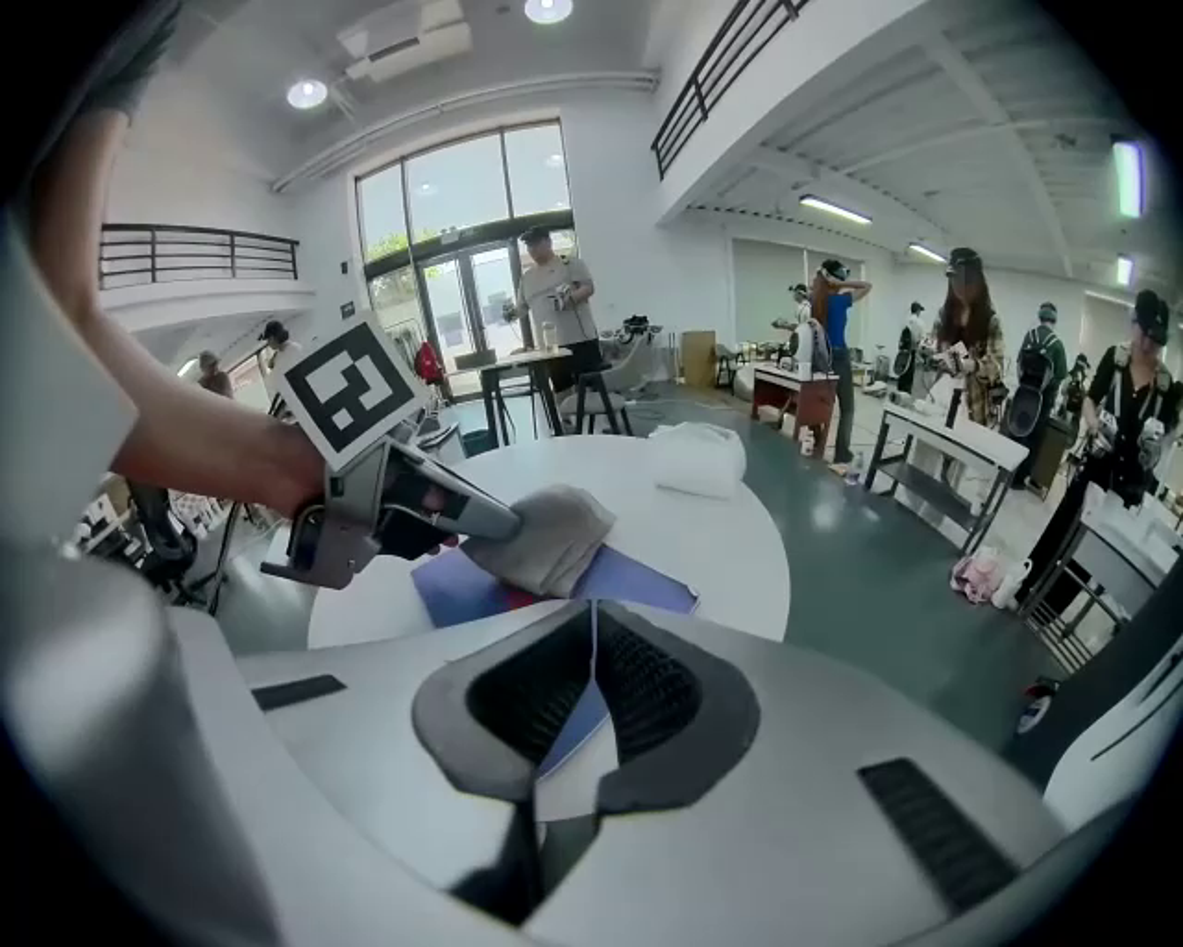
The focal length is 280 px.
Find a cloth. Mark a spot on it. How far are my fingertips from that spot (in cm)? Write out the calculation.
Where the fingertips would meet: pixel (577, 595), depth ≈ 10.7 cm
Cloth: pixel (546, 539), depth ≈ 22.3 cm
Forward = object depth − fingertip depth = 22.3 − 10.7 = 11.6 cm
Right of the fingertips ≈ -3.3 cm
Down from the fingertips ≈ 0.9 cm
Distance = √(forward² + right² + down²) = √(11.6² + (-3.3)² + 0.9²) = 12.1 cm
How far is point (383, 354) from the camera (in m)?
0.126
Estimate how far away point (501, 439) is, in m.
2.001
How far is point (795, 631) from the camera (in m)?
0.707
